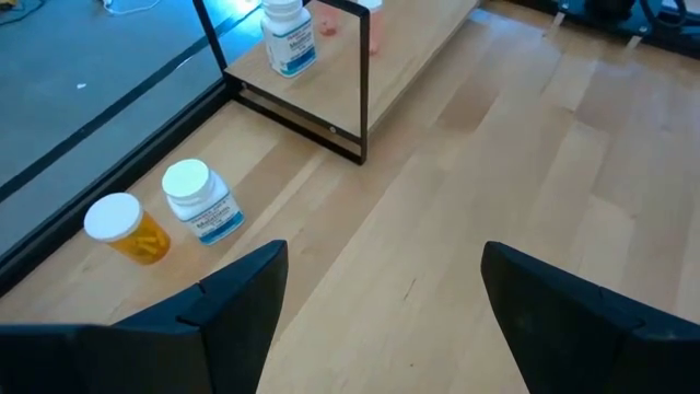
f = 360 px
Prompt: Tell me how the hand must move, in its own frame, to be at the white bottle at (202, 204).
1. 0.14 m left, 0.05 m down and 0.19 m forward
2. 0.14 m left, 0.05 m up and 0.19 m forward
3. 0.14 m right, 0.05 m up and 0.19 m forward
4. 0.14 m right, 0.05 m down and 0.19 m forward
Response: 1. 0.14 m left, 0.05 m down and 0.19 m forward

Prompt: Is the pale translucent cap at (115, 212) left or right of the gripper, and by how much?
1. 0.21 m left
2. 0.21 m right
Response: 1. 0.21 m left

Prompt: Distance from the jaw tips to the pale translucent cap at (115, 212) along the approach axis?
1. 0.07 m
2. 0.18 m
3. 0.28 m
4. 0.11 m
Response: 2. 0.18 m

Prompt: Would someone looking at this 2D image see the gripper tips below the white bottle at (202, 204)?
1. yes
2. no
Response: 1. yes

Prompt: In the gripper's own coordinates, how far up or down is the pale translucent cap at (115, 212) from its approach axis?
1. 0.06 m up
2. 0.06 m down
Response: 2. 0.06 m down

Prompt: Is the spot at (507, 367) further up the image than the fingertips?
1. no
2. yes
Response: 1. no

